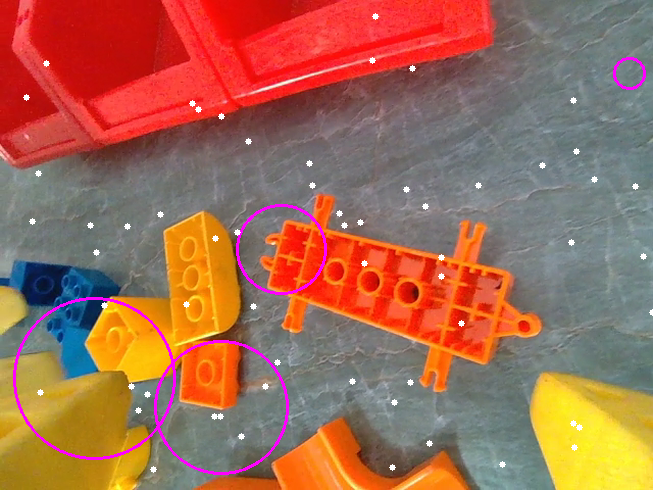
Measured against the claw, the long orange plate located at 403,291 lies right.
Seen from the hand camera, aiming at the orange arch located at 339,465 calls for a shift down.
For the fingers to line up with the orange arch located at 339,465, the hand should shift 0.3 cm right.
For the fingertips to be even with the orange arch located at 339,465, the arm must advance 3.3 cm.
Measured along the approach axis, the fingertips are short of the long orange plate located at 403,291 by 5.8 cm.
